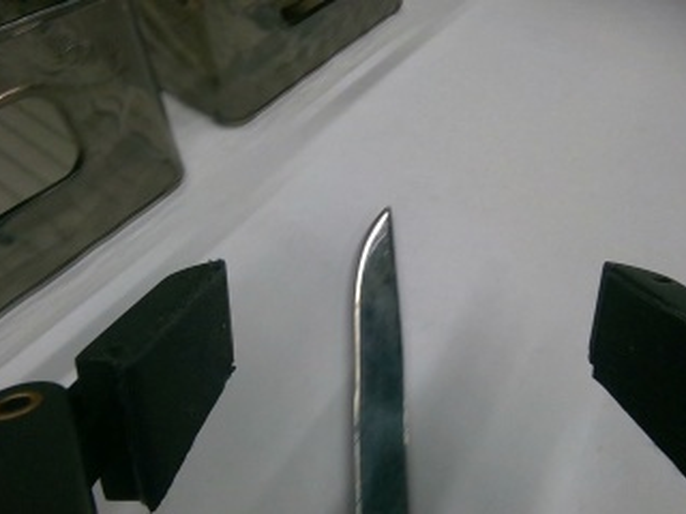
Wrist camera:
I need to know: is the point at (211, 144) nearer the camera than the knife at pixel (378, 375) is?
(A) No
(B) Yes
A
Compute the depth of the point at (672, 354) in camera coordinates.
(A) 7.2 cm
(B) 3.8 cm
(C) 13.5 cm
A
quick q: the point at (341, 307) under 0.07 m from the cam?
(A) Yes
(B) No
B
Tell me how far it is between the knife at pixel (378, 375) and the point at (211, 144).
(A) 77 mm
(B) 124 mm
B
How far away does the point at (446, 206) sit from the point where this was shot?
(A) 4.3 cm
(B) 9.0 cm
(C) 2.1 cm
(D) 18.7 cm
D
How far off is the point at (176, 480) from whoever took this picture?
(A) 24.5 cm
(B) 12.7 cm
B
